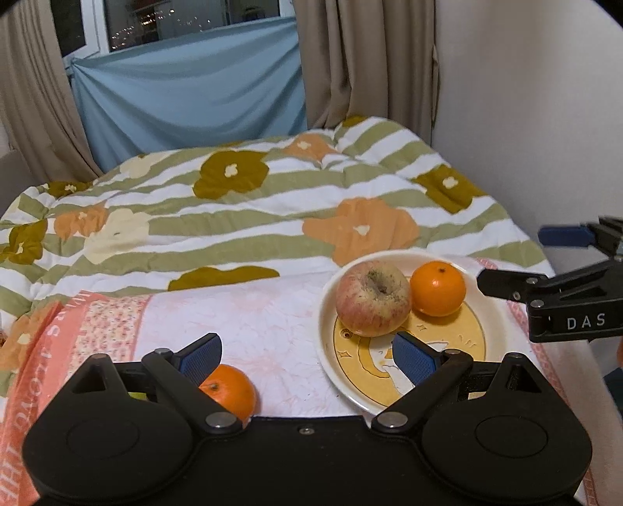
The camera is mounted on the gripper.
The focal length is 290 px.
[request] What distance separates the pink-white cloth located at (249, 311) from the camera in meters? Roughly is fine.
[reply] 0.32
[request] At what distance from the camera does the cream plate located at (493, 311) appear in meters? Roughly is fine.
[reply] 0.26
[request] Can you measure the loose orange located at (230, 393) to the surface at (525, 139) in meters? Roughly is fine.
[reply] 1.08
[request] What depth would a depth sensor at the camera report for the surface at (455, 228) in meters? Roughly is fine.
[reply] 0.66
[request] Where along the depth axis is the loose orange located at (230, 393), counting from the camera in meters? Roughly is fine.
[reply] 0.21
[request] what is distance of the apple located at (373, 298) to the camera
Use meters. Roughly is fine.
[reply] 0.24
